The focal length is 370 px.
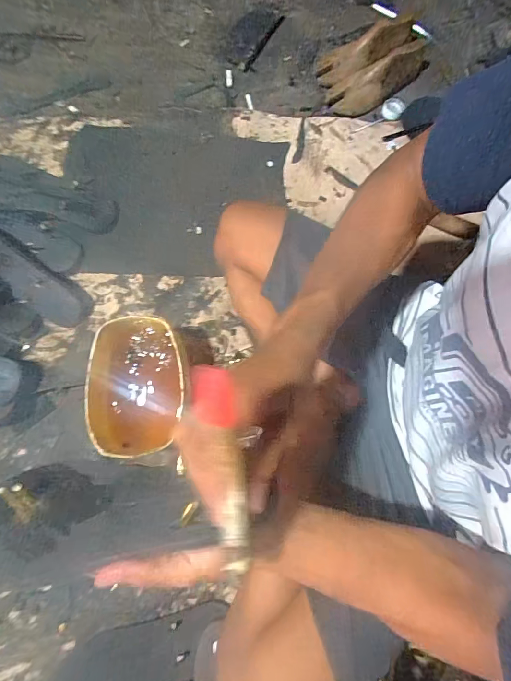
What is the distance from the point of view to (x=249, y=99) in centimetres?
71.8

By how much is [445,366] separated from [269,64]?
78.3 cm

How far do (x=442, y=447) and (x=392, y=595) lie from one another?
0.129m

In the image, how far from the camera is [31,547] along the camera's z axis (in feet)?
0.958

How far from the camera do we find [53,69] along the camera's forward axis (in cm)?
70.4

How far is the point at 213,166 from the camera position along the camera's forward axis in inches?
26.61

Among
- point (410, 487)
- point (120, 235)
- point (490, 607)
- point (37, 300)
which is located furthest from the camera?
point (120, 235)

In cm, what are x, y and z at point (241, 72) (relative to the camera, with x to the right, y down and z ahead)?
(-2.9, -56.3, 72.3)

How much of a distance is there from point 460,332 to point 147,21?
933mm

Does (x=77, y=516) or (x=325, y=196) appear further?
(x=325, y=196)

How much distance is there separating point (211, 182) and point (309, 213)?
0.641ft

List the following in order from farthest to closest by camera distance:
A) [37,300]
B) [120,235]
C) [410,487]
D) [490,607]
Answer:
[120,235], [37,300], [410,487], [490,607]

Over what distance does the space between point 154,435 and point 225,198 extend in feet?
1.445

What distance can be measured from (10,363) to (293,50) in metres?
0.830

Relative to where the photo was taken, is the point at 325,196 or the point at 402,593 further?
the point at 325,196

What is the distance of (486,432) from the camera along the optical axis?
253 millimetres

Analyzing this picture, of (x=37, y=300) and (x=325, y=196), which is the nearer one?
(x=37, y=300)

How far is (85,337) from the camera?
63.0cm

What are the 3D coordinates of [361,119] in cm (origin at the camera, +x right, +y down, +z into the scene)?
(21.9, -45.8, 71.4)

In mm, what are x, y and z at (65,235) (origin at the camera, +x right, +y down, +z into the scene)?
(-333, -187, 643)

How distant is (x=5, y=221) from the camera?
612 mm

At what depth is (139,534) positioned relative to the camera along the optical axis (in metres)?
0.294

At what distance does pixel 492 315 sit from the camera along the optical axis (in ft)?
0.764
